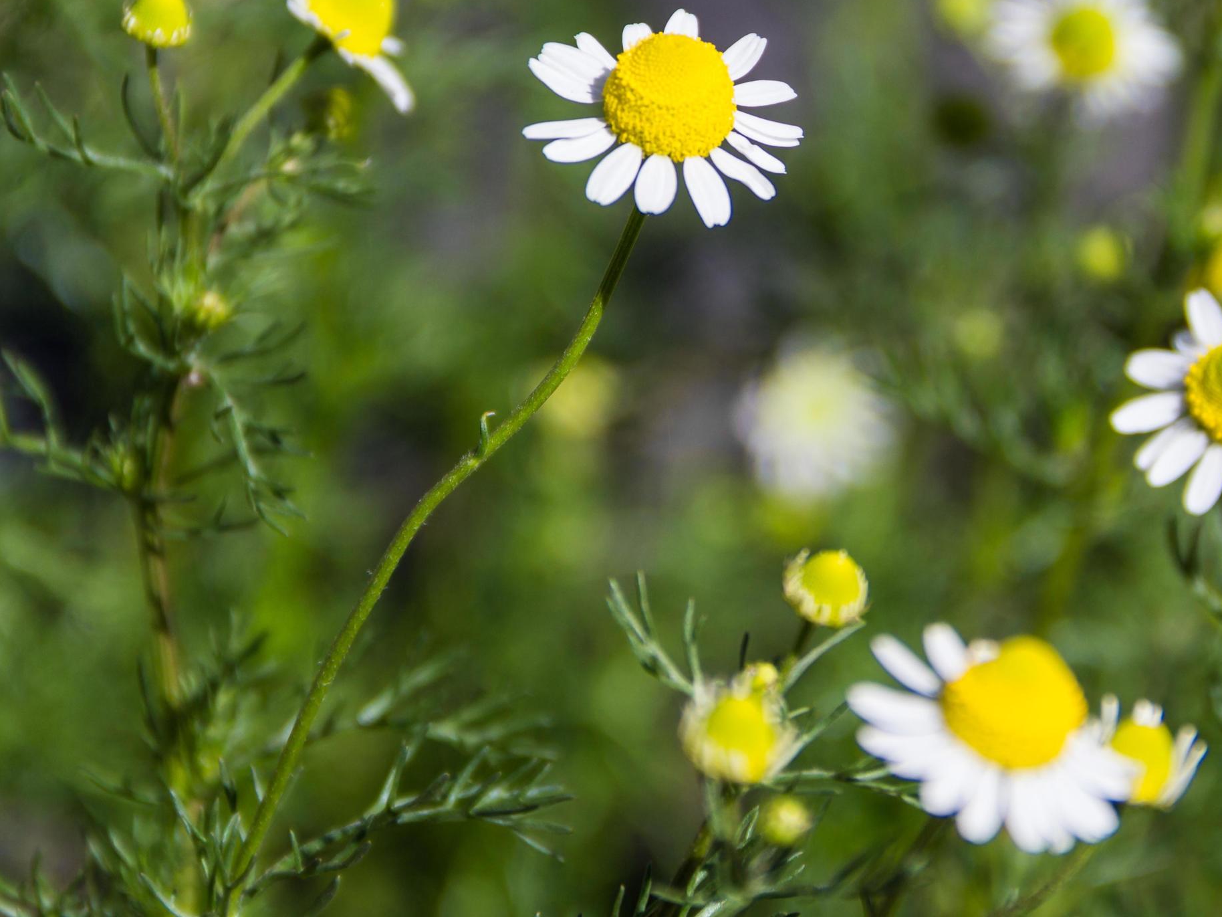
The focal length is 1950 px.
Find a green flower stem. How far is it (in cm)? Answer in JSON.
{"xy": [403, 544], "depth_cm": 14.0}
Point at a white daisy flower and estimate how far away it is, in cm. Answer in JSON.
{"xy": [995, 741], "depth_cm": 13.7}
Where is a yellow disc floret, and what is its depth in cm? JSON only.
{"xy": [670, 96], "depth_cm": 14.7}
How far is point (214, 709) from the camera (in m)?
0.17
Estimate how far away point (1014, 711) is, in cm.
13.6
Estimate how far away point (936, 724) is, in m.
0.14
